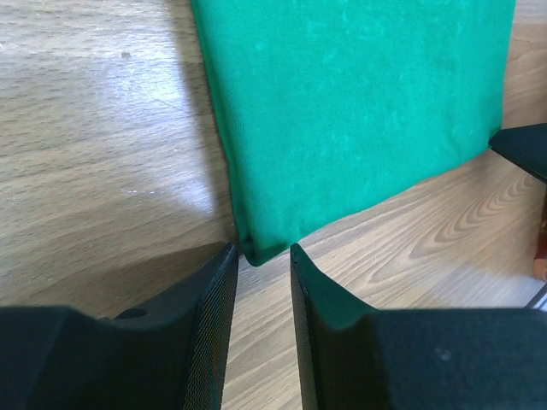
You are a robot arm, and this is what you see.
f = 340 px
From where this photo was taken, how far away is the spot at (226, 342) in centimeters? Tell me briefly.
It's about 11.8 centimetres away.
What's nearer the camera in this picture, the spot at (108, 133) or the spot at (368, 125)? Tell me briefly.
The spot at (108, 133), I think.
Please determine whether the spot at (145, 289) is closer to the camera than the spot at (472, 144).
Yes.
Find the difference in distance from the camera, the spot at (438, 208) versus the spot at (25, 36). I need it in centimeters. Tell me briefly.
The gap is 16.3 centimetres.
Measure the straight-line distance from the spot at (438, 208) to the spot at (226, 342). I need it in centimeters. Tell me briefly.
About 20.8 centimetres apart.
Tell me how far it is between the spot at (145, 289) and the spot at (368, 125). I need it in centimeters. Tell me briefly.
About 13.3 centimetres apart.
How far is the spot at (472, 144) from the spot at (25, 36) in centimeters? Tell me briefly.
Looks like 26.4 centimetres.
